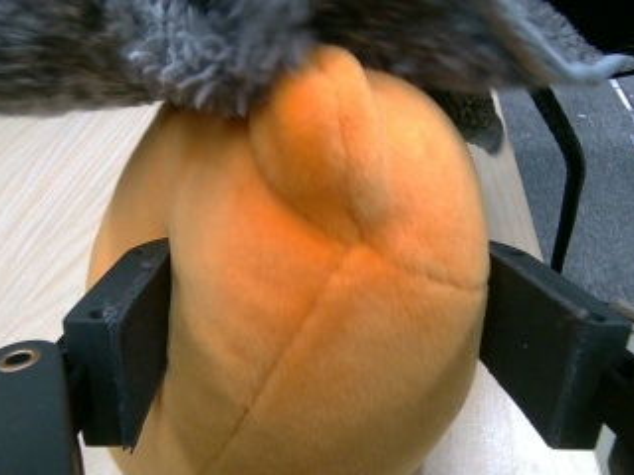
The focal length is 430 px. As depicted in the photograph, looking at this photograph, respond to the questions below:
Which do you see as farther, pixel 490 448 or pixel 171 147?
pixel 490 448

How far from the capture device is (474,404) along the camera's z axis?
159mm

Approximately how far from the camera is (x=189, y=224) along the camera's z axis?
0.081 m

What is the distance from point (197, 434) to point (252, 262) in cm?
3.6

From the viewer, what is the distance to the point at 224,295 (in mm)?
74

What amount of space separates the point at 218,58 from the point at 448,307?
0.057 meters

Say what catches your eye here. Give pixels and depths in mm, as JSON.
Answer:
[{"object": "orange plush", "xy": [308, 297], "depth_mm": 72}]

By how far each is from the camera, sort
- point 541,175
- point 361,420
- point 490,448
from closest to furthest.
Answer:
1. point 361,420
2. point 490,448
3. point 541,175

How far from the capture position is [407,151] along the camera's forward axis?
0.073 metres

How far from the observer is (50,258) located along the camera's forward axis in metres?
0.251

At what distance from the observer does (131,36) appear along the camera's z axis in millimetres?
69

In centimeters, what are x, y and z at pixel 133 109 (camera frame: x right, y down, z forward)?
(-16.9, -11.8, 38.4)

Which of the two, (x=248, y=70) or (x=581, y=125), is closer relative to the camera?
(x=248, y=70)

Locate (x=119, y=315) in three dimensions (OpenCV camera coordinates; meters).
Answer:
(-0.031, 0.012, 0.065)

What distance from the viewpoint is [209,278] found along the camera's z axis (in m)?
0.076

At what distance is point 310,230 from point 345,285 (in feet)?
0.036

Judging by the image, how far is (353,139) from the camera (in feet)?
0.220

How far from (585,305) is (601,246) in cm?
113.0
